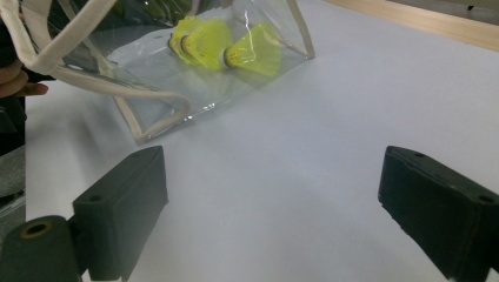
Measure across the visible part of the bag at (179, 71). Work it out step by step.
Physical size ≈ 25.3 cm
Edges: (34, 71), (286, 71)
Size in pixels = 286 - 34 = 252 px
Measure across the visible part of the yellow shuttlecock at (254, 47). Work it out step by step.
Physical size ≈ 5.8 cm
Edges: (249, 70), (261, 22)
Size in pixels = √((261 - 249)² + (70 - 22)²) = 49 px
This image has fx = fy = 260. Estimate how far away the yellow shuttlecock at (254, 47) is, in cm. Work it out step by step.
Depth = focal length · physical size / size in pixels = 260 · 5.8 / 49 = 30.8 cm
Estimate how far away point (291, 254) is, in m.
0.180
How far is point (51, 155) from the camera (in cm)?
29.4
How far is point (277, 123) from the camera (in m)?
0.267
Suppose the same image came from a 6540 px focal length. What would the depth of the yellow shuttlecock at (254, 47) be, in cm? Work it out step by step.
Depth = focal length · physical size / size in pixels = 6540 · 5.8 / 49 = 774.1 cm
